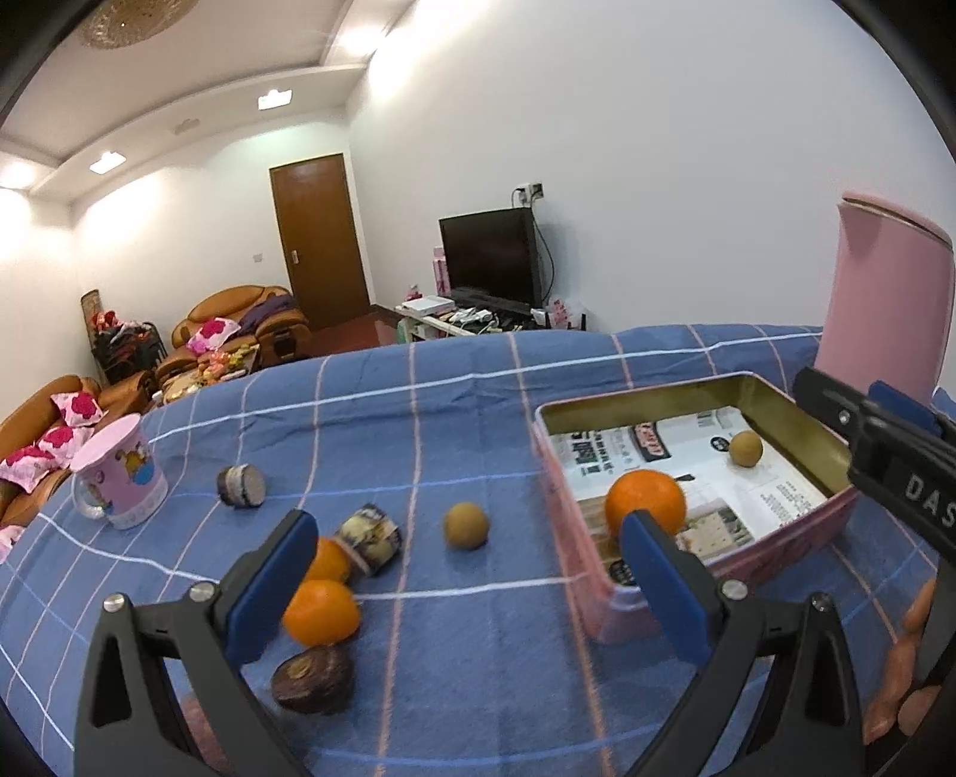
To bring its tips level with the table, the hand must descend 75 mm.
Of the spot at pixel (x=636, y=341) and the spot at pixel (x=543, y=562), the spot at pixel (x=636, y=341) is higher.
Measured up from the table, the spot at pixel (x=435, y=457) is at 0 mm.
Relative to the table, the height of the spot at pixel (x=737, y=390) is 31 mm.
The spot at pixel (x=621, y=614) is 33 mm above the table.
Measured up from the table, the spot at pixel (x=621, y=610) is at 36 mm.
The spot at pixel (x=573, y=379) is 38 mm above the table.
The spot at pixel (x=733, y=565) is 40 mm above the table.
